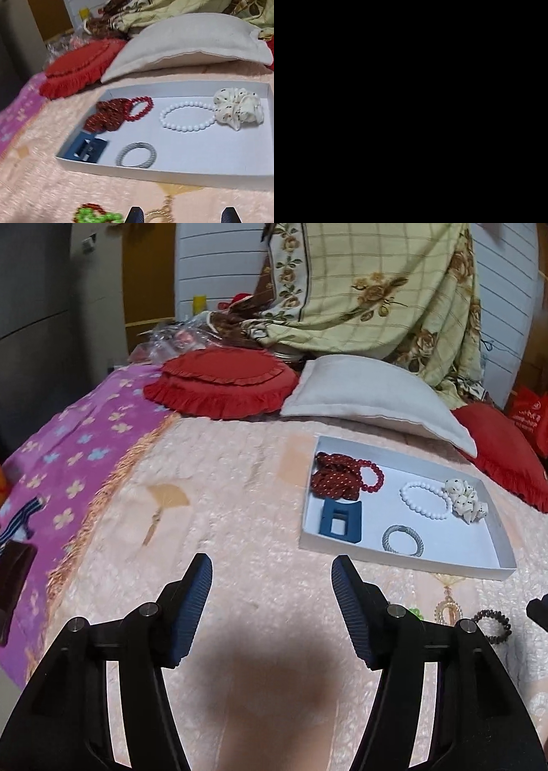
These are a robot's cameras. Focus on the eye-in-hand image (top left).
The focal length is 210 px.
From where the camera is, is the surface at (226, 129) the more distant one compared to the surface at (33, 154)? Reply YES or NO. NO
What's the depth of the blue clip at pixel (89, 150) in this frame? Round it. Say it as you would aloud. thirty-three centimetres
Along the viewing direction, how far away is the surface at (163, 69)? Round it. Say it as you would aloud. fifty-five centimetres
